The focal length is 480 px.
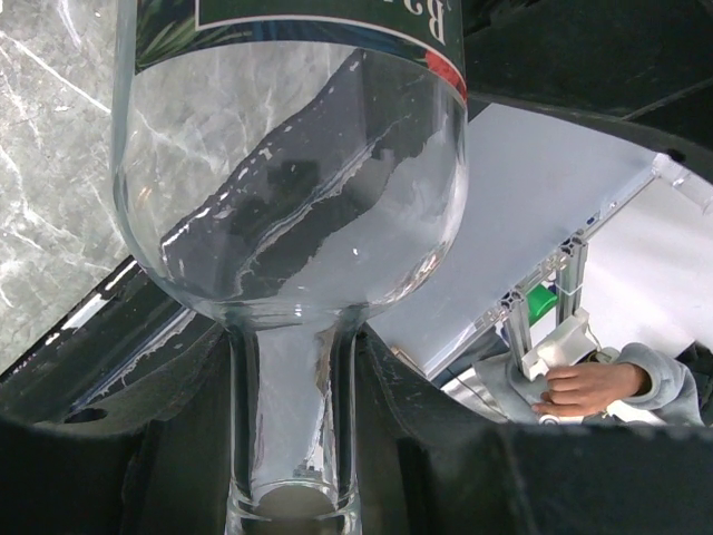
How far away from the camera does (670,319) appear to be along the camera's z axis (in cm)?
211.5

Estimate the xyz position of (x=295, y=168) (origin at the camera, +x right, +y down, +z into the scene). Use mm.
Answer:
(-12, -19, 90)

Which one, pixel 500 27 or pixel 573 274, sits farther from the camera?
pixel 573 274

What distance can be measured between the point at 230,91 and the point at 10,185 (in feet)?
0.645

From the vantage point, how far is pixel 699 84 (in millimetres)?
144

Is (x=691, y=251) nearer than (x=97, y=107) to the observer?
No

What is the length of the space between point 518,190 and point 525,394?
55.5 centimetres

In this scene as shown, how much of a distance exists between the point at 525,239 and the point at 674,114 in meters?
0.507

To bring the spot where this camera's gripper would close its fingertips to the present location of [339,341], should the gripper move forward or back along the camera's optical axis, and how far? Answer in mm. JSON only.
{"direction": "back", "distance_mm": 35}

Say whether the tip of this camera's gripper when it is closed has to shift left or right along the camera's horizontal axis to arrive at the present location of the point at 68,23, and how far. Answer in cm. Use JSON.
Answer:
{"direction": "left", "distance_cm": 10.6}

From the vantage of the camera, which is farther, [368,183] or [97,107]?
[97,107]

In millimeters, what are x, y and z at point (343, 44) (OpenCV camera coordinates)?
(-3, -42, 90)

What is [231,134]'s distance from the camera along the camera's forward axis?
0.293ft

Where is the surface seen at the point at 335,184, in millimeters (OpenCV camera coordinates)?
(-4, -16, 93)

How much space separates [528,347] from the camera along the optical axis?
0.932 metres

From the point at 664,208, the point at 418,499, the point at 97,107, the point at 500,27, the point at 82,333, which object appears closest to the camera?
the point at 418,499

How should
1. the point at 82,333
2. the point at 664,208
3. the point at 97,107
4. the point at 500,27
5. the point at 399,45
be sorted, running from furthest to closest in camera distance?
the point at 664,208 > the point at 82,333 > the point at 97,107 > the point at 500,27 > the point at 399,45

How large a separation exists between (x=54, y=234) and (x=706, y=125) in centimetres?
28.6

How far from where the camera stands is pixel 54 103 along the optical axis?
211mm

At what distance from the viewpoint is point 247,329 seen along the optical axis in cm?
10.7

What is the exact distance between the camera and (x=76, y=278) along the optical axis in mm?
275

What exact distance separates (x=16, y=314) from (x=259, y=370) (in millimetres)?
238

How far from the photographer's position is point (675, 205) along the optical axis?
4.884ft

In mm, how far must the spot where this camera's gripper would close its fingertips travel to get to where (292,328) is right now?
41

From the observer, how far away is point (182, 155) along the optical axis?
0.091 m

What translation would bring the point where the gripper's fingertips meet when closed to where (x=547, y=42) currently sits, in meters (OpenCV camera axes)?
(0.079, -0.091, 0.013)

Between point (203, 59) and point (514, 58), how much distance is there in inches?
4.50
